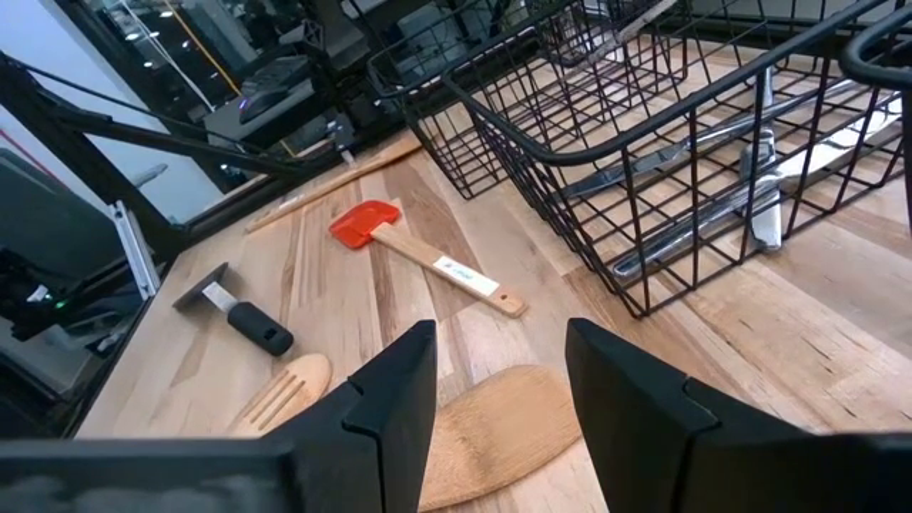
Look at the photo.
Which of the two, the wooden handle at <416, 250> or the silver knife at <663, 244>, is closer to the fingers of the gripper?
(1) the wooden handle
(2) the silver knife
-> (2) the silver knife
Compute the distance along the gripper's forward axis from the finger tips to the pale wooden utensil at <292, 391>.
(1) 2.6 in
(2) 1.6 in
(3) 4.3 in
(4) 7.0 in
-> (4) 7.0 in
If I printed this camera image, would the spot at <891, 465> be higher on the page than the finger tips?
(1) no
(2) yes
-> (1) no
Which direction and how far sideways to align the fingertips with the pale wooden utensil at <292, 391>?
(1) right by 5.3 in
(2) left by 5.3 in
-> (2) left by 5.3 in
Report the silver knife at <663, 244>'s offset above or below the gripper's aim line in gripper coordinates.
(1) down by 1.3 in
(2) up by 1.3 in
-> (1) down by 1.3 in
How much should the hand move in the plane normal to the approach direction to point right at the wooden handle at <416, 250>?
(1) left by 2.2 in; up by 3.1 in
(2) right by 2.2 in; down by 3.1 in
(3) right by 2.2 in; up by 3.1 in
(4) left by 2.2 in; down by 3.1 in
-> (4) left by 2.2 in; down by 3.1 in
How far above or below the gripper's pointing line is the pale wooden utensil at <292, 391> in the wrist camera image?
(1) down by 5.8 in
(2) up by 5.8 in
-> (1) down by 5.8 in
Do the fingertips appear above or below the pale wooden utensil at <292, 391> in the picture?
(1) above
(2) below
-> (1) above
